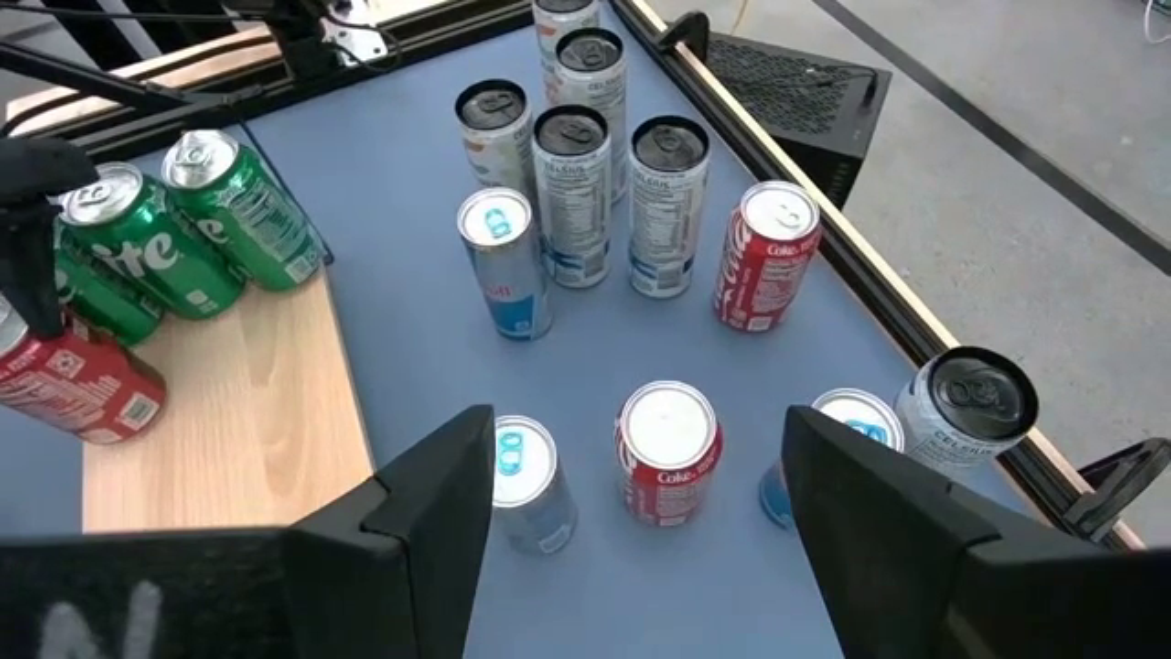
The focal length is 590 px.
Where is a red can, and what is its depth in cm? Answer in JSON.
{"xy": [774, 226], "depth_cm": 40.5}
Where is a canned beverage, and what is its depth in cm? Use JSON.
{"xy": [668, 156], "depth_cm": 40.3}
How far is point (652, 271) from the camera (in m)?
0.495
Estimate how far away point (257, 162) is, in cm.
41.7
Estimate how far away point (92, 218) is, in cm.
37.8
